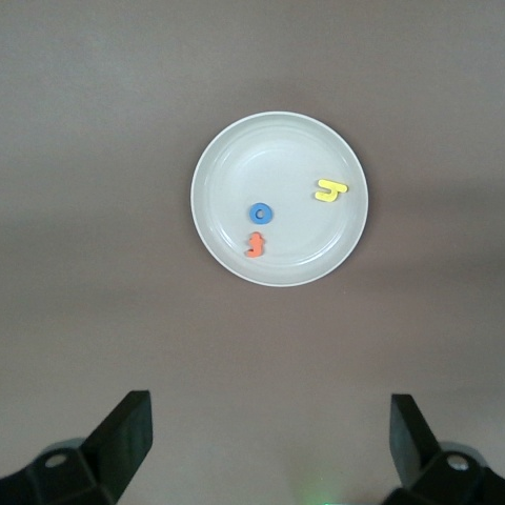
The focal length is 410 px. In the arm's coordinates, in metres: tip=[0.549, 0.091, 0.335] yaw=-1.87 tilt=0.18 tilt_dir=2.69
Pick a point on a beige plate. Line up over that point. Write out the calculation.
Beige plate: pixel (278, 148)
Going straight down, the gripper lands at: (296, 222)
Error right in the image ≈ -0.019 m
Error up in the image ≈ 0.085 m
Image right, in the arm's axes = (cos(yaw), sin(yaw)) = (cos(-1.87), sin(-1.87)) = (-0.295, -0.956)
Image up, in the arm's axes = (-sin(yaw), cos(yaw)) = (0.956, -0.295)
Move = error right × image right + error up × image up = -0.019 × (-0.295, -0.956) + 0.085 × (0.956, -0.295) = (0.087, -0.007) m
New position = tip + move = (0.549, 0.091) + (0.087, -0.007) = (0.636, 0.084) m
Length of the move = √(0.087² + (-0.007)²) = 0.087 m
Already lined up (within 0.02 m)? 0.087 ≥ 0.02, so no
